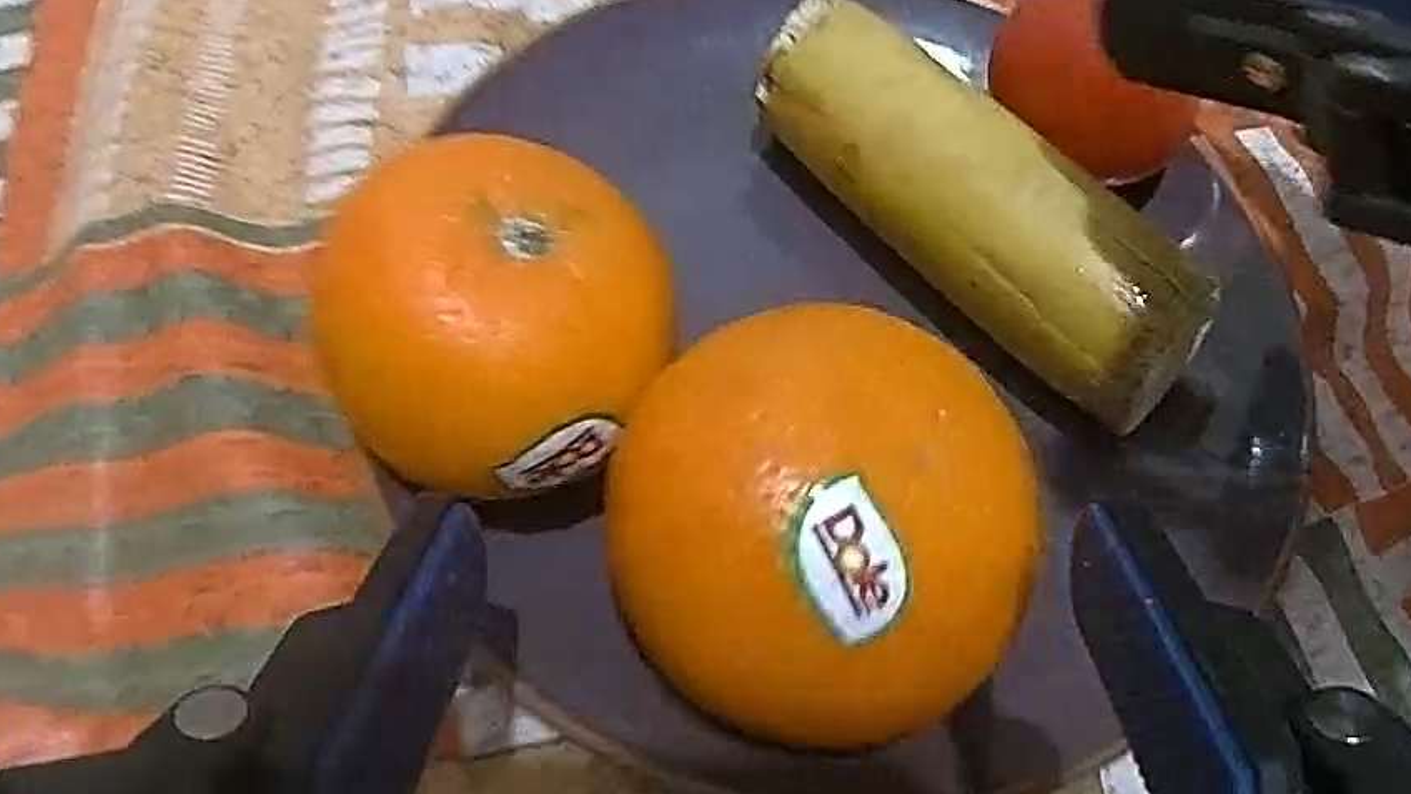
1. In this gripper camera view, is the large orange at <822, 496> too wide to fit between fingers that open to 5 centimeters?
yes
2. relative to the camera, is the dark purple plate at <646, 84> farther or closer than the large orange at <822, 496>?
farther
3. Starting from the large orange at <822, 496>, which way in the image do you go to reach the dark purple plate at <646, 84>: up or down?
up
